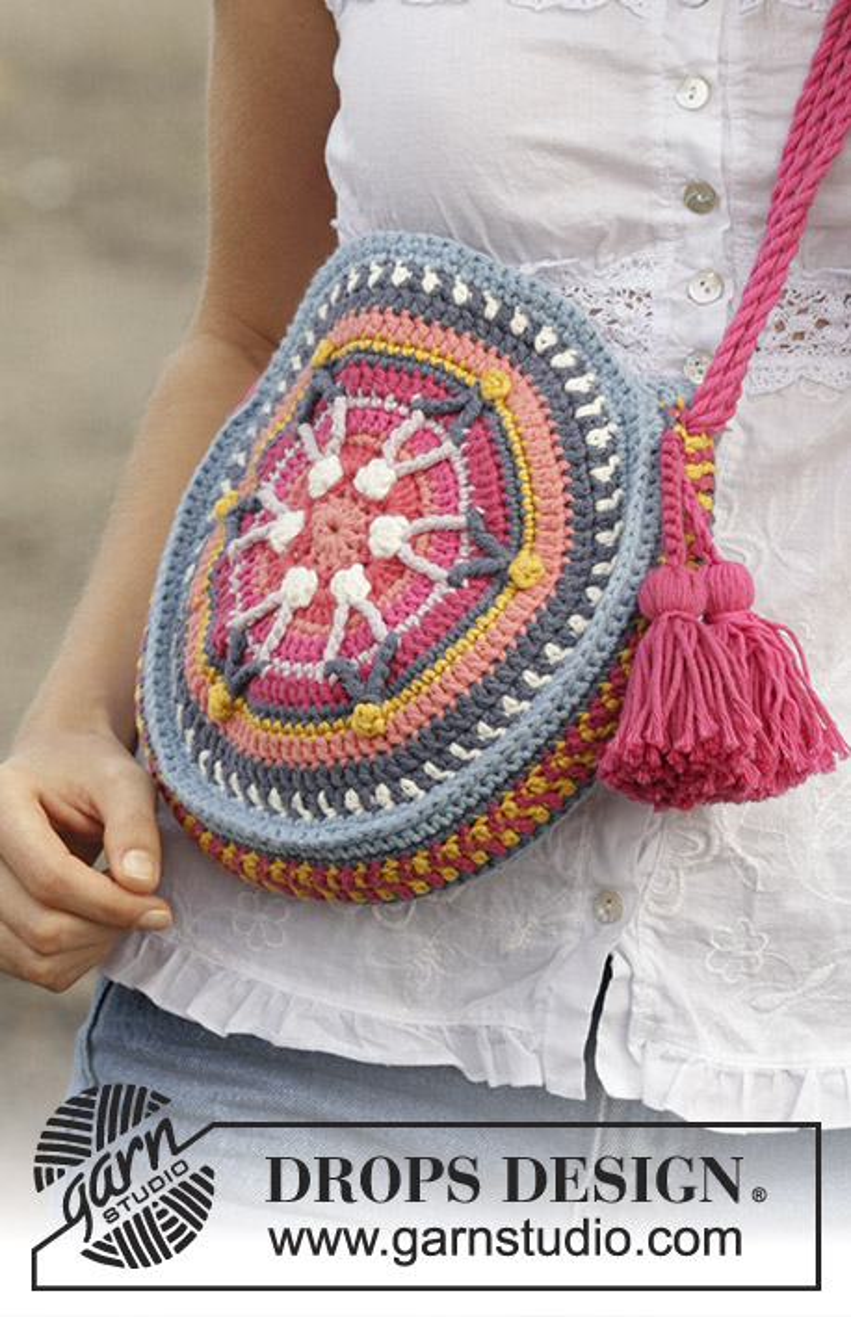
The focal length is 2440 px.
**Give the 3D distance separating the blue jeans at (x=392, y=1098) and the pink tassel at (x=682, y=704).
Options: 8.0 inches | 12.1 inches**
8.0 inches

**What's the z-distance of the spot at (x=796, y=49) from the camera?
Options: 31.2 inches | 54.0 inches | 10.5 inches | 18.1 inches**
31.2 inches

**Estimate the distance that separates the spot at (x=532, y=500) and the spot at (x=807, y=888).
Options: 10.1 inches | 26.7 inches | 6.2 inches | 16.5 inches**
6.2 inches

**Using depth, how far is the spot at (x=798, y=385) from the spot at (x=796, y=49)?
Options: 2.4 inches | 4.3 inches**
4.3 inches

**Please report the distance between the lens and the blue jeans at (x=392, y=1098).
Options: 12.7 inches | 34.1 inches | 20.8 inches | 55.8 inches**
34.1 inches

